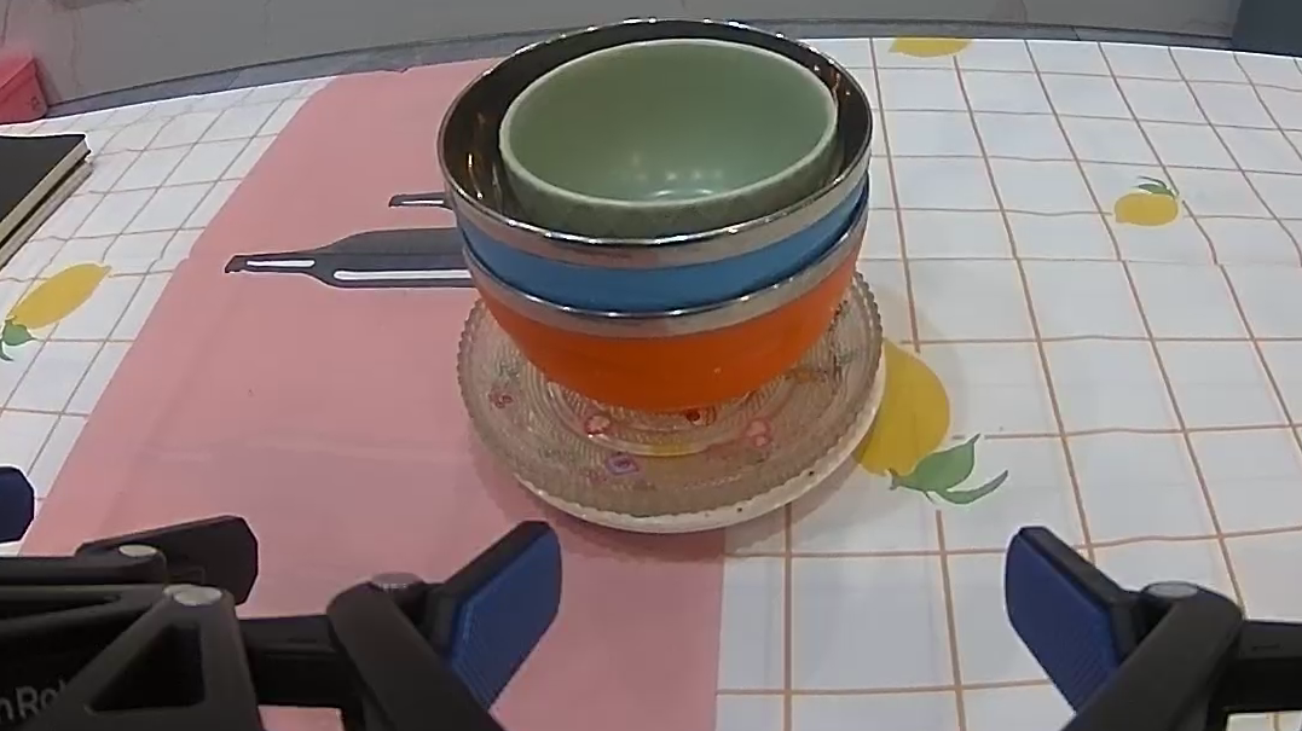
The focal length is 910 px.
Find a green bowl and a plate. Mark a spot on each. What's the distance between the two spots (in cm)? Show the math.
Green bowl: at (655, 134), depth ≈ 28.3 cm
Plate: at (716, 468), depth ≈ 28.2 cm
Gap in the image plane ≈ 10.7 cm
Depth gap = 28.3 - 28.2 = 0.1 cm
Distance = sqrt(gap in the image plane^2 + depth gap^2) = sqrt(10.7^2 + 0.1^2) = 10.7 cm
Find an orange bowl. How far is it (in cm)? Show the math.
Location: (695, 358)
Opposite edges: (513, 340), (839, 303)
Span in the image = sqrt((839 - 513)^2 + (340 - 303)^2) = 328 px
Physical span ≈ 9.4 cm
Depth = focal length * physical span / span in the image = 910 * 9.4 / 328 = 26.1 cm
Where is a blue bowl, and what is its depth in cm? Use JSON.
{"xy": [602, 288], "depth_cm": 22.9}
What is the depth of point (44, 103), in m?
1.47
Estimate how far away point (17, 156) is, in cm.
45.5
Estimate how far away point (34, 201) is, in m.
0.43
